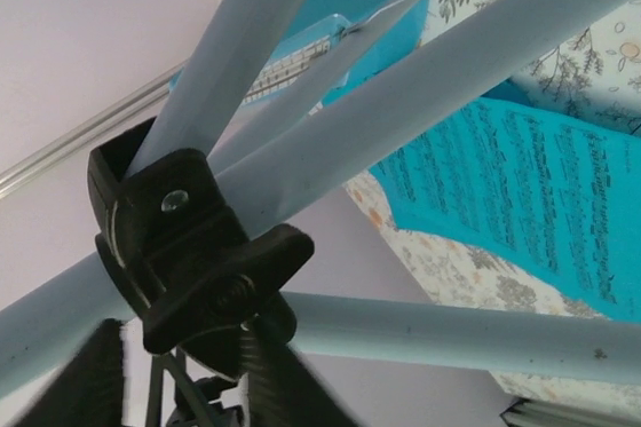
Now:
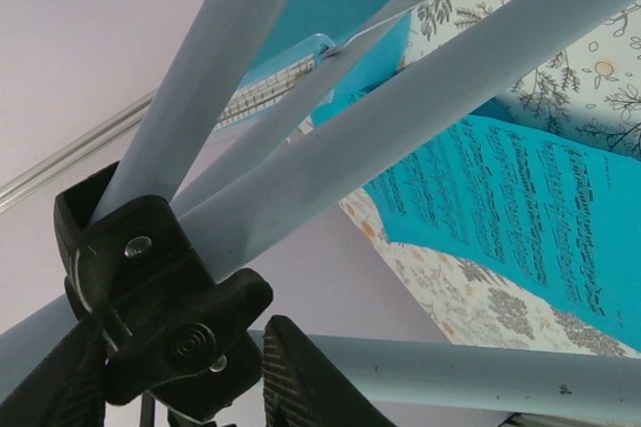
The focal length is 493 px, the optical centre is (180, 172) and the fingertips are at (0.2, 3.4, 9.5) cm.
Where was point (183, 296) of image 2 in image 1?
[220, 249]
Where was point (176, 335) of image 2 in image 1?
[217, 286]
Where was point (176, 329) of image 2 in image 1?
[217, 279]
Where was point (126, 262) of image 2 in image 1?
[161, 218]
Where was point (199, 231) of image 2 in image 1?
[234, 190]
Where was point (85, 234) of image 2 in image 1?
[123, 185]
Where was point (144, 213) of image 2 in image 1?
[183, 167]
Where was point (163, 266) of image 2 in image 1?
[198, 222]
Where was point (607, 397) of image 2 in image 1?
out of view
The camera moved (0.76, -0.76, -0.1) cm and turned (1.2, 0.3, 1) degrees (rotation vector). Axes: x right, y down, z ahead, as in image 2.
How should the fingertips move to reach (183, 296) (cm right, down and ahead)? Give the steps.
Same point in image 1: (220, 249)
Lens distortion: small
Corrected for the turn = (220, 249) rotated by (-1.2, -0.3, -1) degrees = (219, 259)
Parallax in y = 259 - 296 = -37 px
Pixels from centre = 259 - 172 = 87 px
Depth = (focal length * move down - pixels from centre * move ahead) / parallax = (493 * (-0.76) - 87 * (-0.1)) / (-37) = (-374.68 - (-8.7)) / (-37) = -365.98 / (-37) = 9.9 cm
Right of the camera = (x - centre x) * depth / focal length = (183 - 180) * 9.9 / 493 = 0.1 cm
Down from the camera = (y - centre y) * depth / focal length = (296 - 172) * 9.9 / 493 = 2.5 cm
Offset = (right, down, depth) - fingertips = (0.1, 2.5, 9.9) - (0.2, 3.4, 9.5) = (-0.1, -0.9, 0.4) cm
Between the fingers? maybe
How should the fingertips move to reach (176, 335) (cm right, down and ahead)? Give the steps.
Same point in image 1: (217, 286)
Lens distortion: small
Corrected for the turn = (217, 286) rotated by (-1.2, -0.3, -1) degrees = (217, 296)
Parallax in x = 217 - 176 = 41 px
Pixels from centre = 217 - 180 = 37 px
Depth = (focal length * move right - pixels from centre * move ahead) / parallax = (493 * 0.76 - 37 * (-0.1)) / 41 = (374.68 - (-3.7)) / 41 = 378.38 / 41 = 9.2 cm
Right of the camera = (x - centre x) * depth / focal length = (176 - 180) * 9.2 / 493 = -0.1 cm
Down from the camera = (y - centre y) * depth / focal length = (335 - 172) * 9.2 / 493 = 3.0 cm
Offset = (right, down, depth) - fingertips = (-0.1, 3.0, 9.2) - (0.2, 3.4, 9.5) = (-0.3, -0.4, -0.3) cm
Between the fingers? yes
